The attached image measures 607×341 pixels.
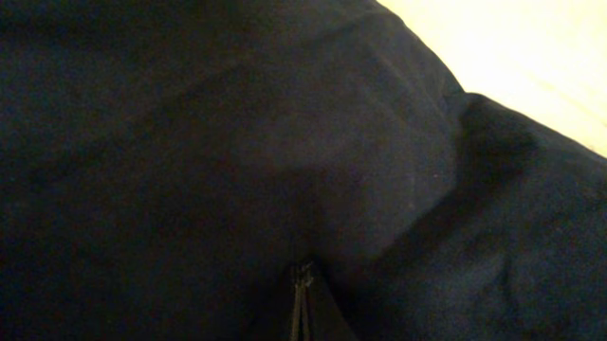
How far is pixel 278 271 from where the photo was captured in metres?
0.116

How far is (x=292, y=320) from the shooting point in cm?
6.3

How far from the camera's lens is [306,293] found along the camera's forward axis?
74mm

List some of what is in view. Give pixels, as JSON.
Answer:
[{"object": "navy garment", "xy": [238, 142]}]
